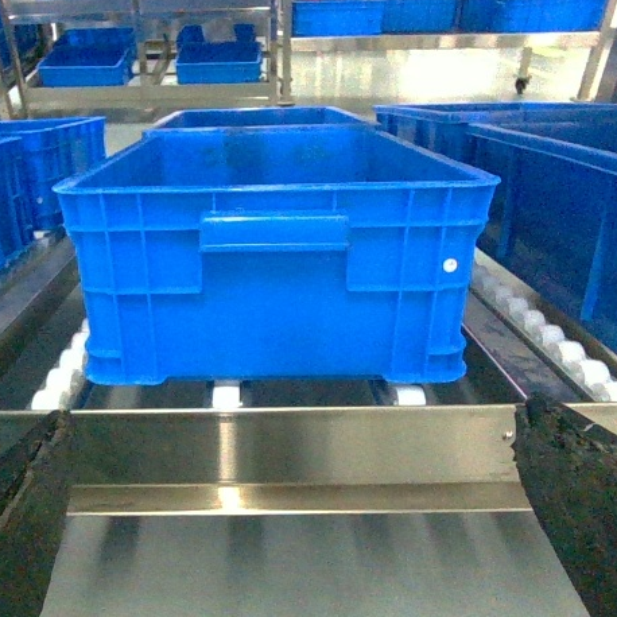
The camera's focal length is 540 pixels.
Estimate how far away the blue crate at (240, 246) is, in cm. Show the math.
Real span: about 28.9 cm
Edges: (76, 247), (475, 245)
Apparent span = sqrt((475 - 76)^2 + (247 - 245)^2) = 399 px
Distance = focal length * real span / apparent span = 540 * 28.9 / 399 = 39.1 cm
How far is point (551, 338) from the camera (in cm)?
52.3
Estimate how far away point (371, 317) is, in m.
0.409
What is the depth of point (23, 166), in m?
0.803
